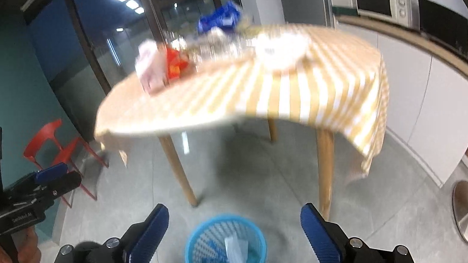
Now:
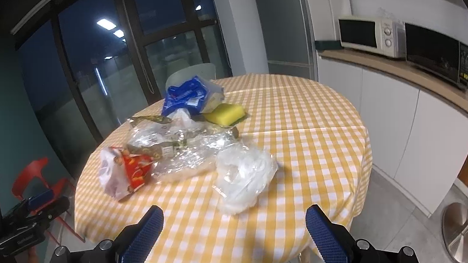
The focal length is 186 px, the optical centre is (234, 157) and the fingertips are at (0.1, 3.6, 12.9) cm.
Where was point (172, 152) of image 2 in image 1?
[209, 51]
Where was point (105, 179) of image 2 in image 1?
[143, 66]
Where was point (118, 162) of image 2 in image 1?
[160, 50]
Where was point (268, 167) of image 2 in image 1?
[304, 44]
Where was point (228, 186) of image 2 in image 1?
[269, 58]
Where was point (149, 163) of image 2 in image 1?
[187, 60]
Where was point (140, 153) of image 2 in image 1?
[179, 48]
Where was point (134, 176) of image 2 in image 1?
[172, 66]
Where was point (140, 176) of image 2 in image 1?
[177, 68]
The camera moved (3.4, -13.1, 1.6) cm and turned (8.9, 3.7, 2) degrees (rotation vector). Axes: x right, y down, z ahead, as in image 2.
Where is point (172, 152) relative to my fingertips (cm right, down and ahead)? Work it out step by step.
Match in image 1: (209, 51)
Lens distortion: too large to triangulate
Depth ≈ 29.6 cm
Right of the camera ≈ -10.3 cm
Down from the camera ≈ -0.8 cm
Offset = (right, down, depth) − fingertips = (-10.3, -0.8, 29.6) − (0.1, 3.6, 12.9) = (-10.4, -4.4, 16.7) cm
Between the fingers? no
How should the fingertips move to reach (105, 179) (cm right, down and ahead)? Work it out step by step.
Match in image 1: (143, 66)
Lens distortion: too large to triangulate
Depth ≈ 23.5 cm
Right of the camera ≈ -19.8 cm
Down from the camera ≈ 3.4 cm
Offset = (right, down, depth) − fingertips = (-19.8, 3.4, 23.5) − (0.1, 3.6, 12.9) = (-19.9, -0.2, 10.6) cm
Between the fingers? no
